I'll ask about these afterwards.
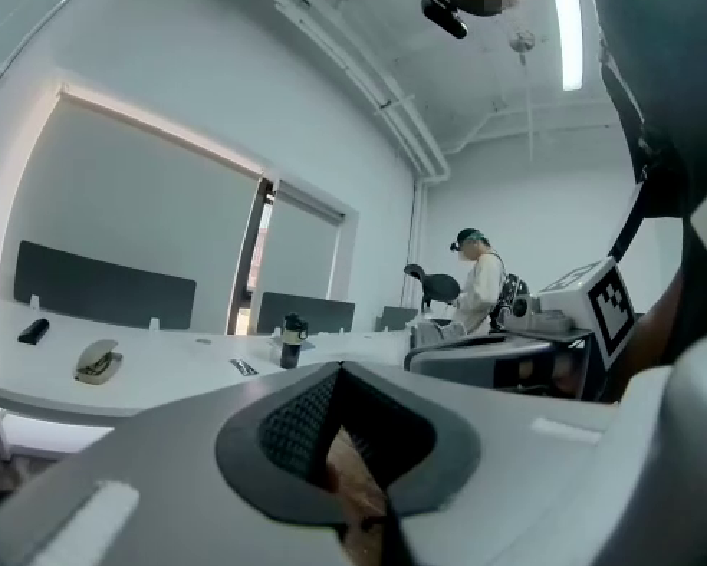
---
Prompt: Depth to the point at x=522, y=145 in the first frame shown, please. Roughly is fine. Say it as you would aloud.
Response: two hundred twenty-four centimetres

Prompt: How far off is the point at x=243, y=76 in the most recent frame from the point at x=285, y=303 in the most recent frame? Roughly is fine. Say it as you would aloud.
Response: one hundred forty-six centimetres

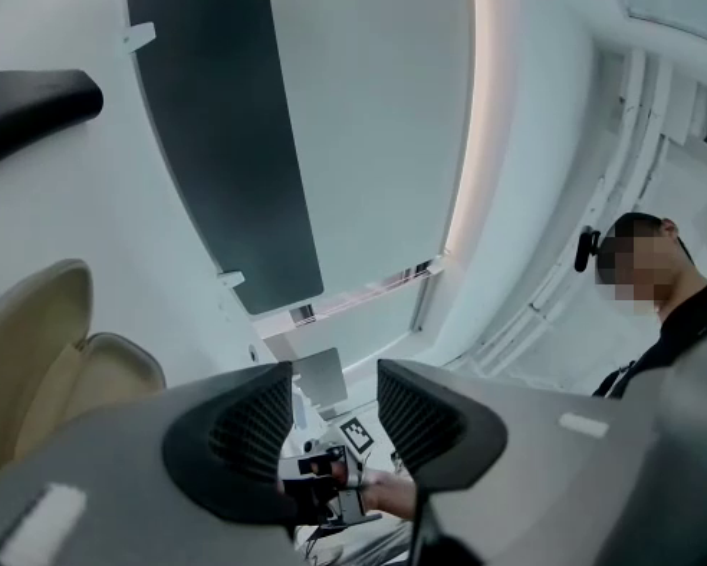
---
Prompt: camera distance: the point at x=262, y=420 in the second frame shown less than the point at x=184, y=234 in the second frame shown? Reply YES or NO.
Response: YES

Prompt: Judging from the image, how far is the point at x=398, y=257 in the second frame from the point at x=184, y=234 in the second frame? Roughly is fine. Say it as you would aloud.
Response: eighty-nine centimetres

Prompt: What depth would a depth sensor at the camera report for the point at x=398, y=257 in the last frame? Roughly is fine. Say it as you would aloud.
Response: one hundred four centimetres

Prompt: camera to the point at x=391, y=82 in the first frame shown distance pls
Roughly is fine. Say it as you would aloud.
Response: one hundred forty-two centimetres

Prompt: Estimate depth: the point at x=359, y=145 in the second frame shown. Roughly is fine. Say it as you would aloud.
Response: fifty-nine centimetres

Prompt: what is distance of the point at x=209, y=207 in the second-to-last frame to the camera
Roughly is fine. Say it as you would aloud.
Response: one hundred four centimetres

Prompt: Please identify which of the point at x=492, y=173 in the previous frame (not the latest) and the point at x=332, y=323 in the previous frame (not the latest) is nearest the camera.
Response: the point at x=332, y=323 in the previous frame (not the latest)

